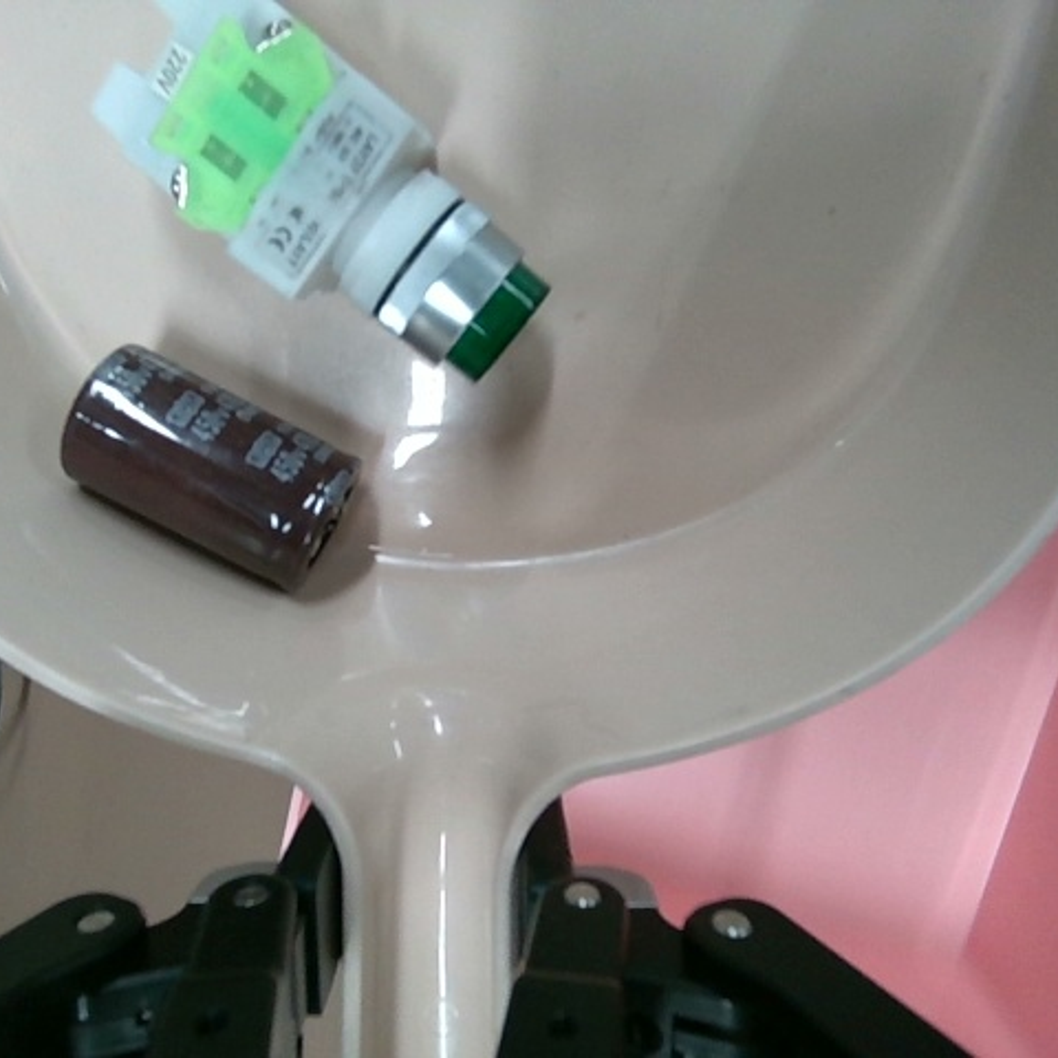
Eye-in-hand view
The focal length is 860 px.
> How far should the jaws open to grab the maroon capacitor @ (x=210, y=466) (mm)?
31 mm.
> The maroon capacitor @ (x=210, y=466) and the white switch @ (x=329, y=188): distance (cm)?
5.9 cm.
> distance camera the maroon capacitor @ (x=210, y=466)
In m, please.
0.169 m.
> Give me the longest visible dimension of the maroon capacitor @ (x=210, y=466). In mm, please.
56 mm.
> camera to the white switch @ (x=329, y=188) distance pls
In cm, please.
16.5 cm.
